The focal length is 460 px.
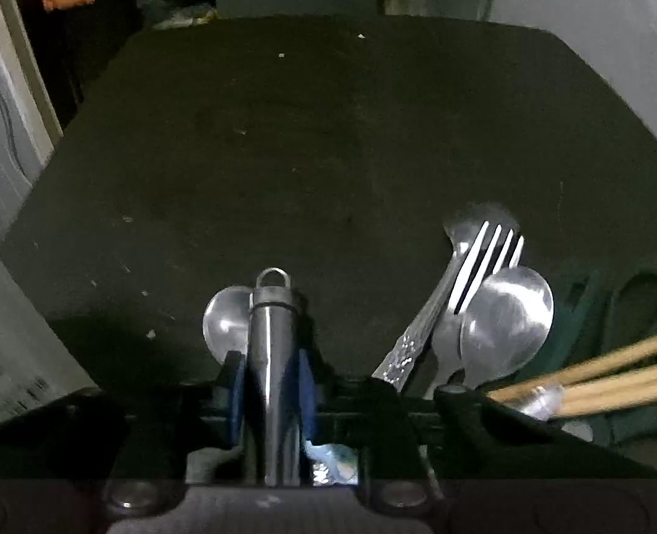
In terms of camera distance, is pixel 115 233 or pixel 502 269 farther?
pixel 115 233

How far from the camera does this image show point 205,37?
0.395 metres

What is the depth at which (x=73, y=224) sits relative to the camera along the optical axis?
0.235 meters

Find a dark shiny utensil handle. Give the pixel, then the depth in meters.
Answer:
(274, 335), 0.119 meters

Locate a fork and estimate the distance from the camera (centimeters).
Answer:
[468,279], 19.4 centimeters

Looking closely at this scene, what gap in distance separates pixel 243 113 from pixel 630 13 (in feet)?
1.180

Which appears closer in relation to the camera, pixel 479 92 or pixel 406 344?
pixel 406 344

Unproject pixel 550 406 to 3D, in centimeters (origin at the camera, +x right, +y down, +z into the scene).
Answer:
(8.1, 5.0, 14.6)

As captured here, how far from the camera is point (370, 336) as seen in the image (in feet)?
0.624

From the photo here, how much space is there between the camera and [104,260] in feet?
0.716

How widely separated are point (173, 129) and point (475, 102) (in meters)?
0.220

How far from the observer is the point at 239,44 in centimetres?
37.7

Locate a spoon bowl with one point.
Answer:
[224,323]

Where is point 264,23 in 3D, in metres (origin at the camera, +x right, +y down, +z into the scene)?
(-0.059, -0.244, 0.409)

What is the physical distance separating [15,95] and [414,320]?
87.7cm

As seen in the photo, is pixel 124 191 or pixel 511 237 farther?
pixel 124 191

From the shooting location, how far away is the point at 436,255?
8.59 inches

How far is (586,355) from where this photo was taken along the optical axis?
0.181 meters

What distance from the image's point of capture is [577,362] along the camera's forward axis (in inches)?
7.03

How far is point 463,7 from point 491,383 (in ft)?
2.074
